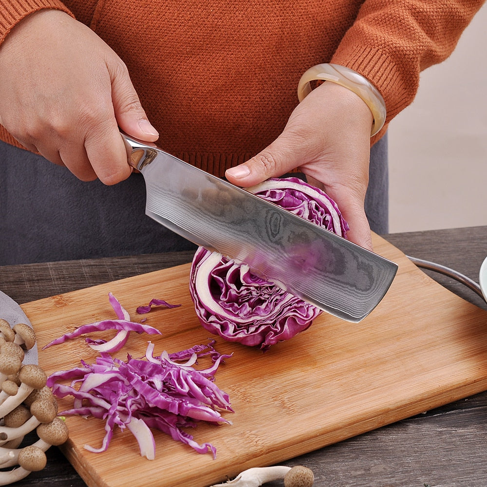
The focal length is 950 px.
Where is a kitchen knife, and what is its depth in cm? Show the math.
Pixel: (262, 234)
Edge pixels: (129, 162), (381, 299)
Size in pixels = √((381 - 129)² + (299 - 162)²) = 287 px
Physical size ≈ 19.3 cm
Distance = focal length · physical size / size in pixels = 950 · 19.3 / 287 = 63.9 cm
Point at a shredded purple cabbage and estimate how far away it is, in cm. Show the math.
Pixel: (146, 395)
Edge pixels: (52, 391), (228, 400)
Size in pixels = √((228 - 52)² + (400 - 391)²) = 176 px
Physical size ≈ 11.0 cm
Distance = focal length · physical size / size in pixels = 950 · 11.0 / 176 = 59.4 cm
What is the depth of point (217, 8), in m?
0.705
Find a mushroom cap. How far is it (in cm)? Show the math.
Pixel: (53, 432)
Edge pixels: (36, 432), (68, 431)
Size in pixels = √((68 - 36)² + (432 - 431)²) = 32 px
Physical size ≈ 1.8 cm
Distance = focal length · physical size / size in pixels = 950 · 1.8 / 32 = 53.4 cm
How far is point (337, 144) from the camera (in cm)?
70.1
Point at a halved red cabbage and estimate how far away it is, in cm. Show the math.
Pixel: (255, 294)
Edge pixels: (223, 337), (315, 188)
Size in pixels = √((315 - 223)² + (337 - 188)²) = 175 px
Physical size ≈ 12.2 cm
Distance = focal length · physical size / size in pixels = 950 · 12.2 / 175 = 66.2 cm
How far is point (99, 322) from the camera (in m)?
0.664
